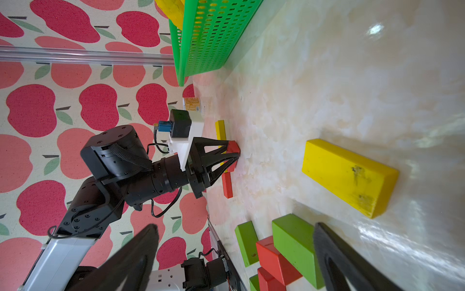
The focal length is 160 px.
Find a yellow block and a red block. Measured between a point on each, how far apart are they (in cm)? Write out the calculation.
Yellow block: pixel (360, 180), depth ≈ 10.7 cm
Red block: pixel (273, 262), depth ≈ 19.4 cm
Difference across the image ≈ 11.6 cm
Depth difference = 19.4 - 10.7 = 8.7 cm
Distance = sqrt(difference across the image^2 + depth difference^2) = sqrt(11.6^2 + 8.7^2) = 14.5 cm
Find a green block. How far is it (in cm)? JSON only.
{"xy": [244, 230], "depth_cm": 30.1}
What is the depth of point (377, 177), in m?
0.098
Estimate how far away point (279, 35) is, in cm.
18.3
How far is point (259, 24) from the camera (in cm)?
21.5
